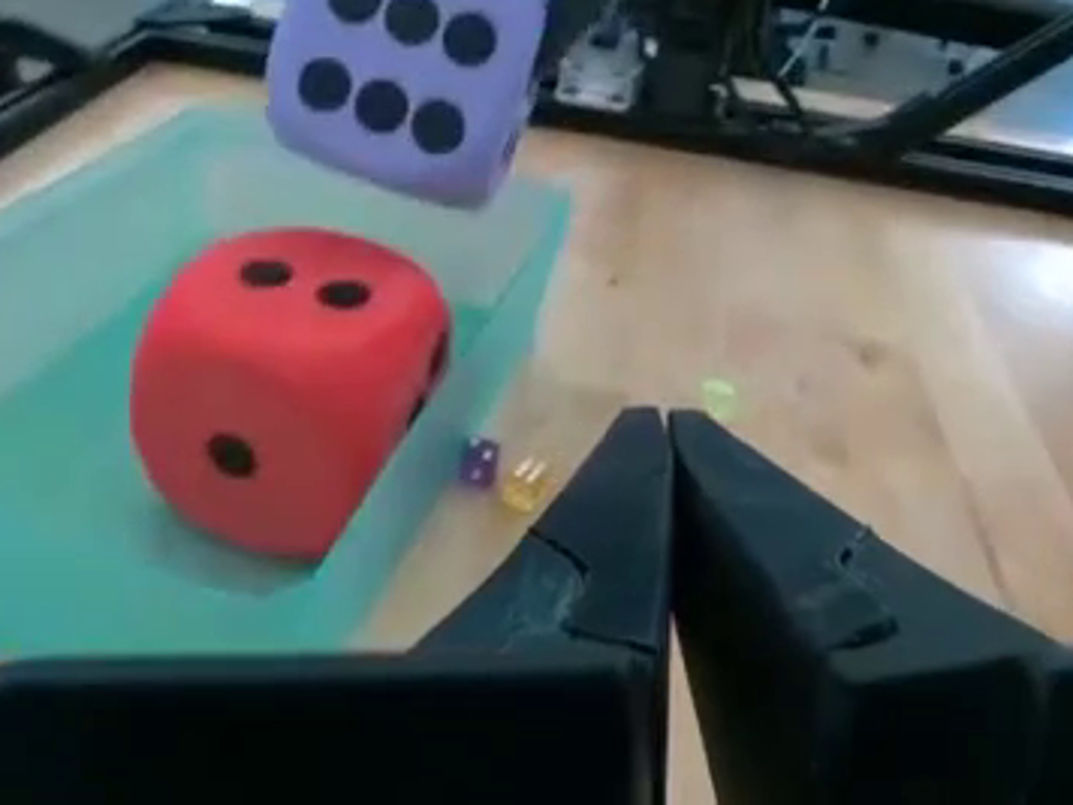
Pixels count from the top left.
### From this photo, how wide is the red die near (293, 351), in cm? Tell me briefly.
Side to side, the width of the red die near (293, 351) is about 8.0 centimeters.

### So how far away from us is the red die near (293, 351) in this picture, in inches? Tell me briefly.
Looking through the camera, the red die near (293, 351) is about 11.0 inches away.

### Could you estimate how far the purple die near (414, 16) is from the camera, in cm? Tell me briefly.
The depth of the purple die near (414, 16) is 30.4 centimeters.

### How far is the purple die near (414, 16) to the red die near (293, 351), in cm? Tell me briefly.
The distance from the purple die near (414, 16) to the red die near (293, 351) is 11.0 centimeters.

